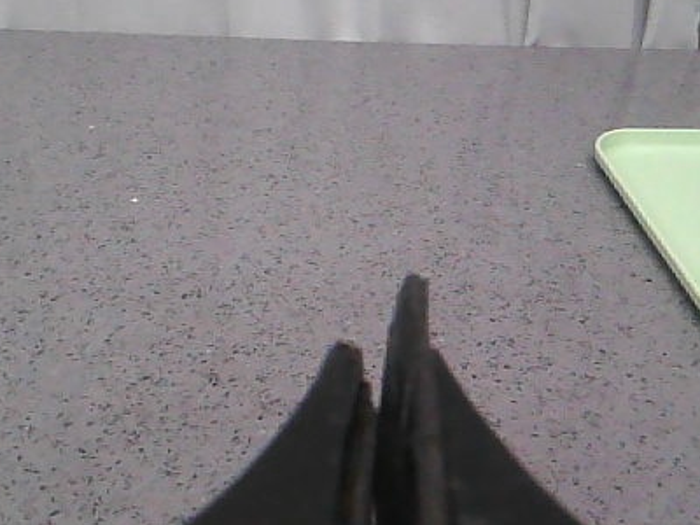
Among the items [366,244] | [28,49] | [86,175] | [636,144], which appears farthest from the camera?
[28,49]

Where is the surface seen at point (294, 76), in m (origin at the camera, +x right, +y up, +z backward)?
(-0.043, 0.146, -0.668)

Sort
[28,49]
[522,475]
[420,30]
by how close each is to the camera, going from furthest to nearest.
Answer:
[420,30], [28,49], [522,475]

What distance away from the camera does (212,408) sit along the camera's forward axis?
359mm

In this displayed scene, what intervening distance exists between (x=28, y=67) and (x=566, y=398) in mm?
480

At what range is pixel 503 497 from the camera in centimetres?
8.1

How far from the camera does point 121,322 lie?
1.323 ft

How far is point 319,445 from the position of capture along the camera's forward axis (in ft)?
0.30

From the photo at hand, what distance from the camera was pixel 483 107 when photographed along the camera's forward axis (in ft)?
2.08

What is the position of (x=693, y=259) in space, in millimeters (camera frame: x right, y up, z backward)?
(187, 1, -461)

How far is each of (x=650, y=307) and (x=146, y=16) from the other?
48.9 centimetres

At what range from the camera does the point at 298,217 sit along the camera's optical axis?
0.49 metres

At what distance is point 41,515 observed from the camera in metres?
0.32

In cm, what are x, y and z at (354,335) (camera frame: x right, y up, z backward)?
(0.2, -3.4, -40.1)

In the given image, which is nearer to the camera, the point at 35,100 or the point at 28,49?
the point at 35,100

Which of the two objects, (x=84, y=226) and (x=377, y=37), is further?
(x=377, y=37)

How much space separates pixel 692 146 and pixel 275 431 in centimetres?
37.6

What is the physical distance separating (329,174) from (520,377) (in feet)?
0.67

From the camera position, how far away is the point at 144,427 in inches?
13.78

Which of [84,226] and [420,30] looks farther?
[420,30]

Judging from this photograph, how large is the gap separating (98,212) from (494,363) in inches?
9.34

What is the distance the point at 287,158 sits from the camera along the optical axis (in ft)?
1.80

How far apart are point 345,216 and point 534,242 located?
0.354 feet
